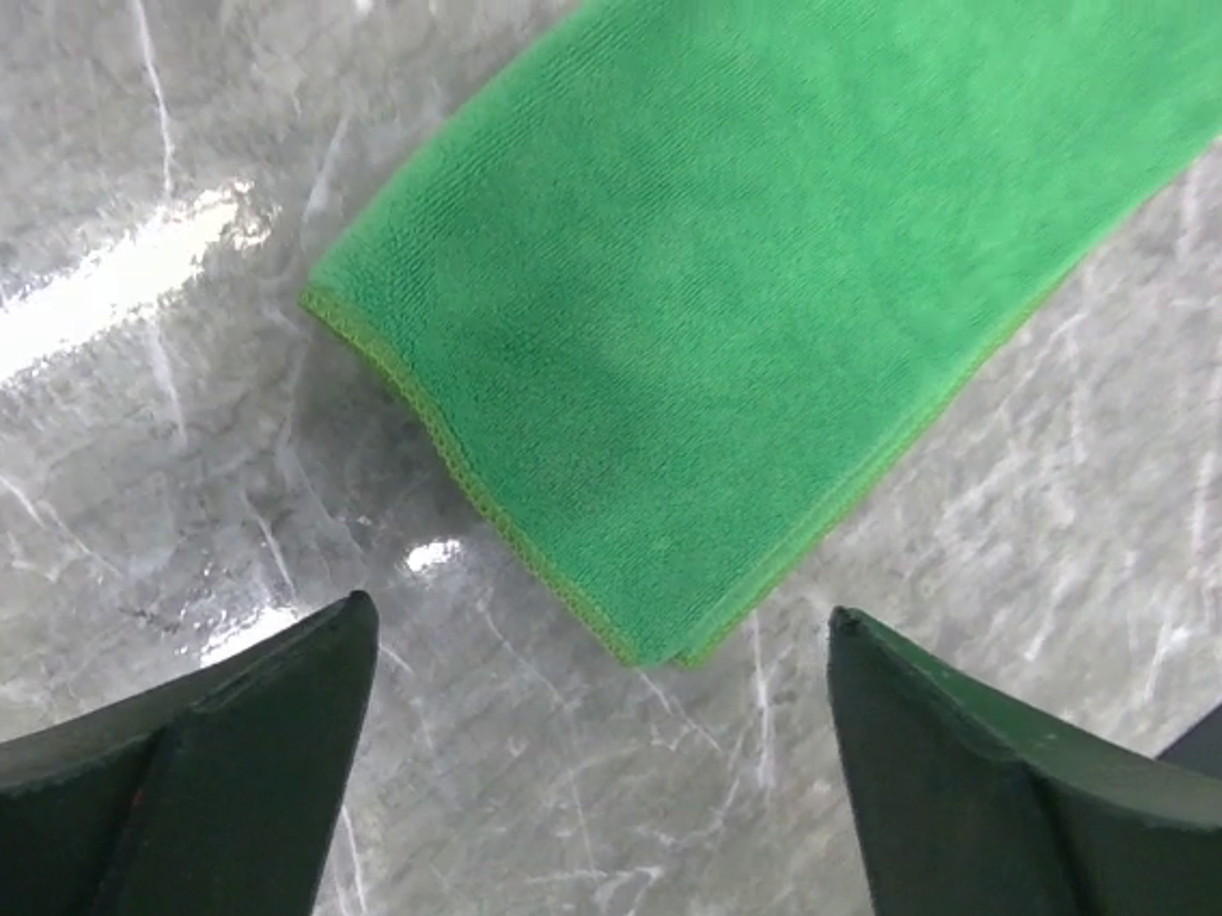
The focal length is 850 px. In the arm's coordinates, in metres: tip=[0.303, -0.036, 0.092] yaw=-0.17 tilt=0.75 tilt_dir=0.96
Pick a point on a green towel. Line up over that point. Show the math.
Green towel: pixel (682, 281)
Where the gripper would land: (506, 533)
Error right in the picture ≈ 0.047 m
Error up in the picture ≈ 0.063 m
Picture right, in the arm's axes = (cos(yaw), sin(yaw)) = (cos(-0.17), sin(-0.17)) = (0.986, -0.169)
Picture up, in the arm's axes = (-sin(yaw), cos(yaw)) = (0.169, 0.986)
Move = error right × picture right + error up × picture up = 0.047 × (0.986, -0.169) + 0.063 × (0.169, 0.986) = (0.057, 0.054) m
Target = tip + move = (0.303, -0.036) + (0.057, 0.054) = (0.360, 0.018) m
Distance to move = √(0.057² + 0.054²) = 0.079 m
Lined up to begin with (within 0.02 m)? 0.079 ≥ 0.02, so no
